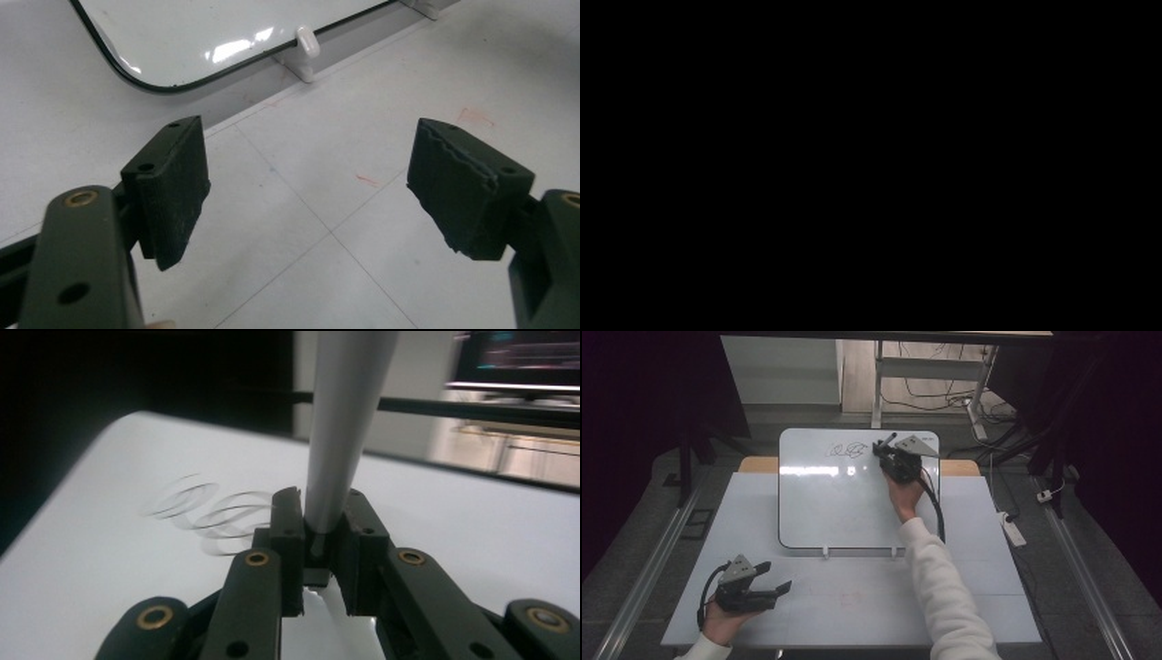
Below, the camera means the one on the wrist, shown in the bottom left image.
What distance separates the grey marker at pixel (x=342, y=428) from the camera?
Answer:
5.8 cm.
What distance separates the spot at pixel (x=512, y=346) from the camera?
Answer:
116.1 cm.
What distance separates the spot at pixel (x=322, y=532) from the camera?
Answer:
9.1 cm.
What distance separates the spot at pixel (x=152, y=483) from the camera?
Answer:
19.1 cm.
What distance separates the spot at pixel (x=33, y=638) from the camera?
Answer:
16.5 cm.
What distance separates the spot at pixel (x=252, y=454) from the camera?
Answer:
16.9 cm.
